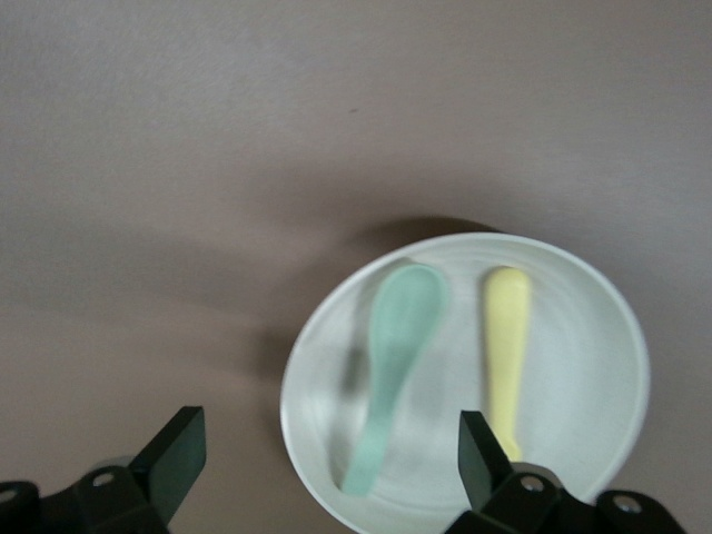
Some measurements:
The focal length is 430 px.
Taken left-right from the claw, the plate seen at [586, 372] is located 146 mm right.
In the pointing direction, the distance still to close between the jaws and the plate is 92 mm.
